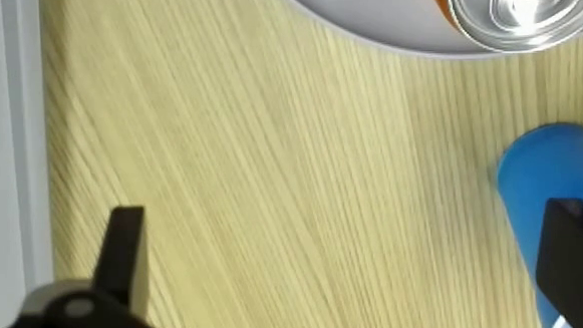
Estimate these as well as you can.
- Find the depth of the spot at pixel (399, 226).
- 43.1 cm.
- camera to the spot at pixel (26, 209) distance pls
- 37.7 cm.
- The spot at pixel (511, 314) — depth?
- 48.3 cm.
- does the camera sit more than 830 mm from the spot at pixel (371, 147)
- No.
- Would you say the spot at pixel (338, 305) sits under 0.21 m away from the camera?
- No.
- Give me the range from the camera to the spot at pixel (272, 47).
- 35.7 cm.
